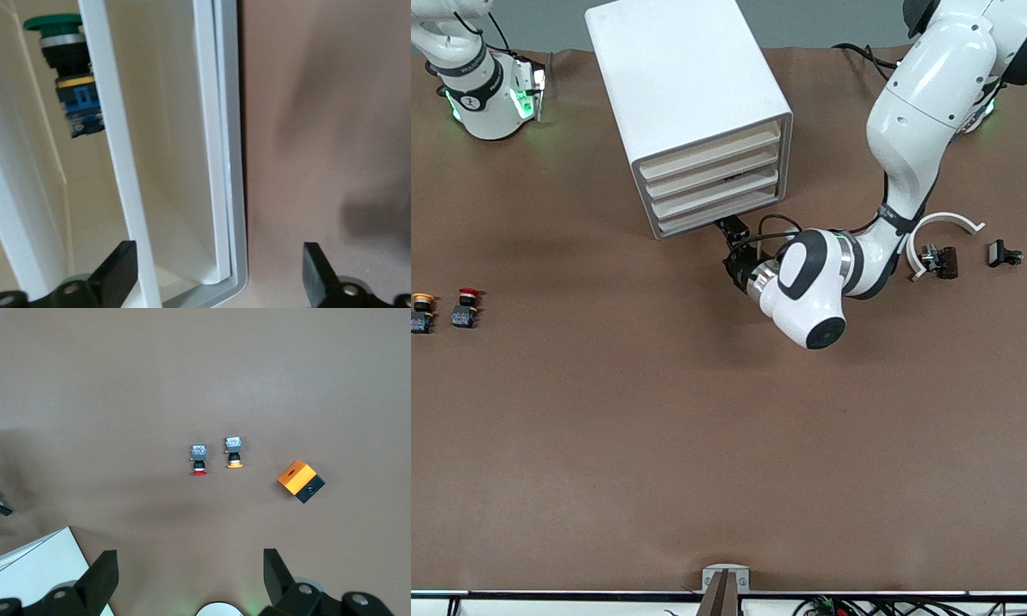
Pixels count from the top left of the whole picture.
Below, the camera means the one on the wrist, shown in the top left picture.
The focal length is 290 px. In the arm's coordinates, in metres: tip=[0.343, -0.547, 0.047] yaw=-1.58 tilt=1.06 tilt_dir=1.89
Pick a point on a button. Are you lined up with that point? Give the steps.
Button: at (68, 71)
Where the gripper would land if lowered vertically: (295, 226)
Error right in the picture ~ -0.103 m
Error up in the picture ~ 0.098 m
Picture right, in the arm's axes = (cos(yaw), sin(yaw)) = (cos(-1.58), sin(-1.58)) = (-0.009, -1.000)
Picture up, in the arm's axes = (-sin(yaw), cos(yaw)) = (1.000, -0.009)
Move = error right * picture right + error up * picture up = -0.103 * (-0.009, -1.000) + 0.098 * (1.000, -0.009) = (0.099, 0.102) m
New position = tip + move = (0.343, -0.547) + (0.099, 0.102) = (0.442, -0.445) m
Distance to move = sqrt(0.099**2 + 0.102**2) = 0.142 m
Lined up (within 0.02 m)? 0.142 >= 0.02, so no
